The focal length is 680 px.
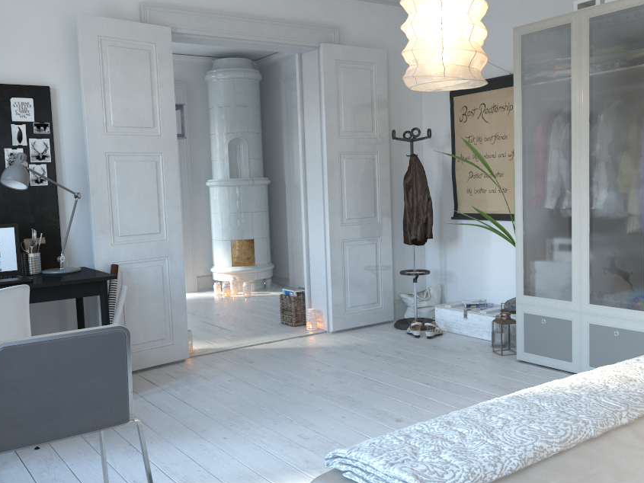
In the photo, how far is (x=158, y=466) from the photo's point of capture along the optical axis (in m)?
2.99

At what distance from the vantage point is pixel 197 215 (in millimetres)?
8192

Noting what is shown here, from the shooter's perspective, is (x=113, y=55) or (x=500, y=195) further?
(x=500, y=195)

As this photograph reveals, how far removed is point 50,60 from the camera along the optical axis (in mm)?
4278

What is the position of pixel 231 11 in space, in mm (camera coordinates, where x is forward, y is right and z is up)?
(4994, -670, 1696)

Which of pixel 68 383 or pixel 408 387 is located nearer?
pixel 68 383

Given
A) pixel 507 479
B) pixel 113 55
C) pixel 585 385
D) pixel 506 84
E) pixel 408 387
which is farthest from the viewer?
pixel 506 84

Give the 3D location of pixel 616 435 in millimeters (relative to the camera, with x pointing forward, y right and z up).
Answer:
(1711, 743, -489)

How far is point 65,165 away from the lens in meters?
4.36

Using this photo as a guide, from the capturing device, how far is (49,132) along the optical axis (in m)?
4.24

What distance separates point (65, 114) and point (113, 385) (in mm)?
2678

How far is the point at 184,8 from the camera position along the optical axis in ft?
15.6

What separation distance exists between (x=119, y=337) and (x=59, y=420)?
32cm

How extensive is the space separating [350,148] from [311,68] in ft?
2.39

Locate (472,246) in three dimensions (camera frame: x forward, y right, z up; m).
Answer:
(5.77, 1.28, -0.04)

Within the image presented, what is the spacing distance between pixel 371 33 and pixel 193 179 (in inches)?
128

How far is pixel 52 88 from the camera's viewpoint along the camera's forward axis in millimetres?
4293

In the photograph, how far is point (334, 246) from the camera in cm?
553

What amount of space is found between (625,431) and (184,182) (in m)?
6.84

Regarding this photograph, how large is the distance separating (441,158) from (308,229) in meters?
1.34

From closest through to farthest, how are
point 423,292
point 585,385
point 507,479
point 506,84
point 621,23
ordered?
point 507,479
point 585,385
point 506,84
point 423,292
point 621,23

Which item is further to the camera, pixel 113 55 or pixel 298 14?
pixel 298 14

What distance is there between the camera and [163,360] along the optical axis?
469 cm
